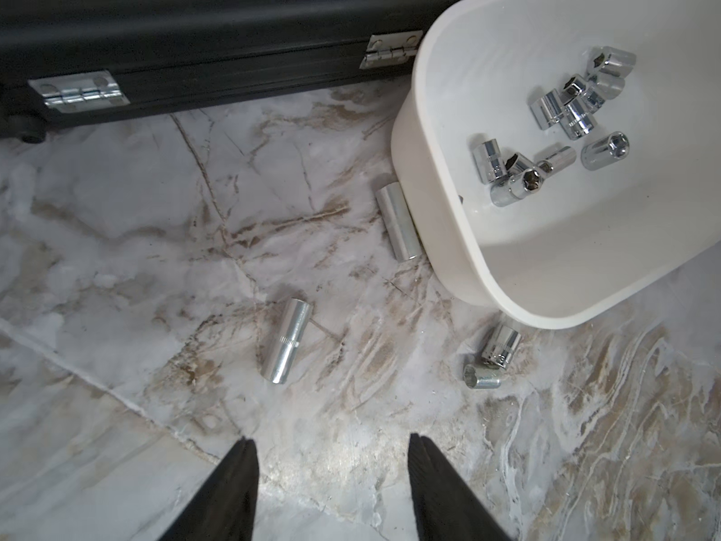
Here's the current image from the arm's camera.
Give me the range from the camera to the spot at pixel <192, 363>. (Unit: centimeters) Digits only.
17
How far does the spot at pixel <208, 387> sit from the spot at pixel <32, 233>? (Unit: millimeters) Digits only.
127
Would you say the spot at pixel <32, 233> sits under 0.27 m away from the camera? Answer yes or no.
yes
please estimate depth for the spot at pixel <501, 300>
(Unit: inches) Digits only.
6
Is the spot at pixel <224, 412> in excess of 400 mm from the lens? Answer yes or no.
no
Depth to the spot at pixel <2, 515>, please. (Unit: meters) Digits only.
0.14
